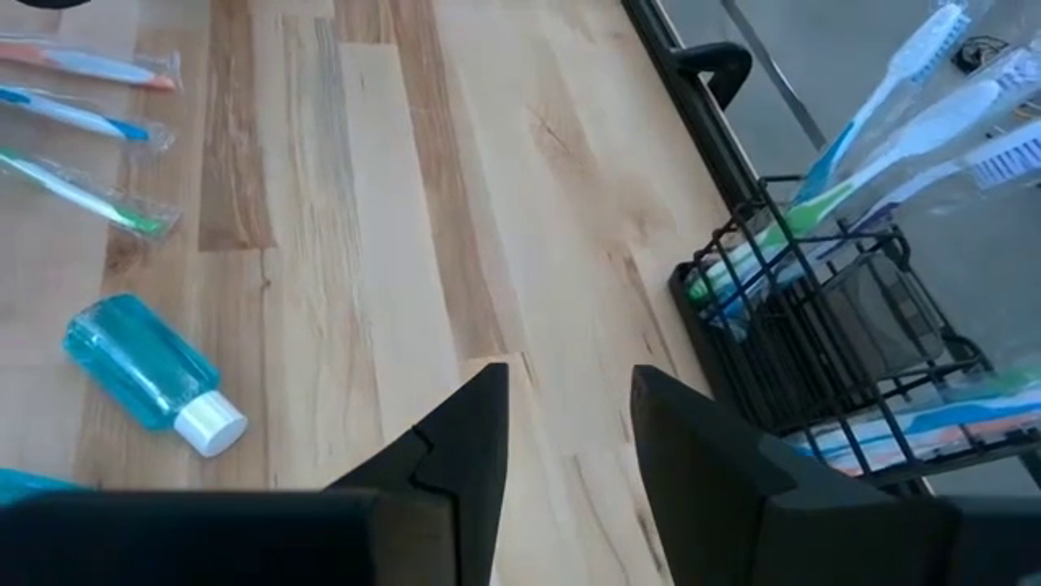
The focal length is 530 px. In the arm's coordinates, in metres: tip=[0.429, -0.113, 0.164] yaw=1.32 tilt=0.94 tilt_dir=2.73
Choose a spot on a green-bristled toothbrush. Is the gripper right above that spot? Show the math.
Green-bristled toothbrush: pixel (150, 225)
Where the gripper would land: (462, 522)
Offset right in the image ≈ -0.185 m
Offset up in the image ≈ 0.146 m
Image right, in the arm's axes = (cos(yaw), sin(yaw)) = (cos(1.32), sin(1.32)) = (0.248, 0.969)
Image up, in the arm's axes = (-sin(yaw), cos(yaw)) = (-0.969, 0.248)
Move = offset right × image right + offset up × image up = -0.185 × (0.248, 0.969) + 0.146 × (-0.969, 0.248) = (-0.187, -0.143) m
Goal = tip + move = (0.429, -0.113) + (-0.187, -0.143) = (0.242, -0.256) m
Distance to move = √((-0.187)² + (-0.143)²) = 0.235 m
Lined up (within 0.02 m)? 0.235 ≥ 0.02, so no
